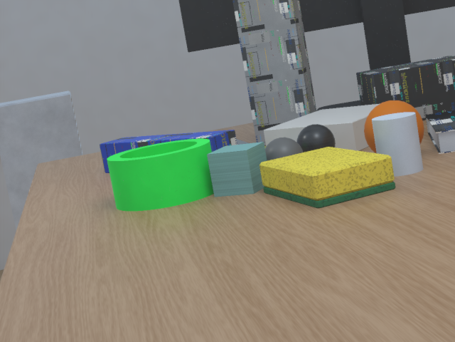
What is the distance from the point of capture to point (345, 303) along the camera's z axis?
0.469 metres

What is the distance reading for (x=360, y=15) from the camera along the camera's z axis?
1.253 metres

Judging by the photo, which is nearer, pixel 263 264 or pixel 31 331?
pixel 31 331

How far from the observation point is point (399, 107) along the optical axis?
0.840 metres

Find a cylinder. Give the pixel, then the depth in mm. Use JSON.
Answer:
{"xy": [399, 141], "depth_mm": 774}

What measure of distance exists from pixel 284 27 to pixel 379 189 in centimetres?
40.9

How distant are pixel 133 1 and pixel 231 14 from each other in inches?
109.42

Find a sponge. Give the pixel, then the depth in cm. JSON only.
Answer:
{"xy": [328, 176], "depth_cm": 70.6}

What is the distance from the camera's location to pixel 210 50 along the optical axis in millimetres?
4146

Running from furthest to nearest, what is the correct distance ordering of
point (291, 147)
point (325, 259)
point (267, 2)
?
point (267, 2)
point (291, 147)
point (325, 259)

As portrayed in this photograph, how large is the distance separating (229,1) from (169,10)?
2833 mm

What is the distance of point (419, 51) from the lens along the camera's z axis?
4687 mm

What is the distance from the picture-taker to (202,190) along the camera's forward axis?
0.836 metres

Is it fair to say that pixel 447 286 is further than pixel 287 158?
No

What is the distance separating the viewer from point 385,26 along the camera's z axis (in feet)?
4.026

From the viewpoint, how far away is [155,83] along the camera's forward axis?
4035 mm

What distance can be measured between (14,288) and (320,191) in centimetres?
24.5

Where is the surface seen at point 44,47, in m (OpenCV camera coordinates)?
(-0.777, -0.524, 3.798)

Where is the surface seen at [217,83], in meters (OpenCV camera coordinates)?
(-0.048, -0.410, 4.173)
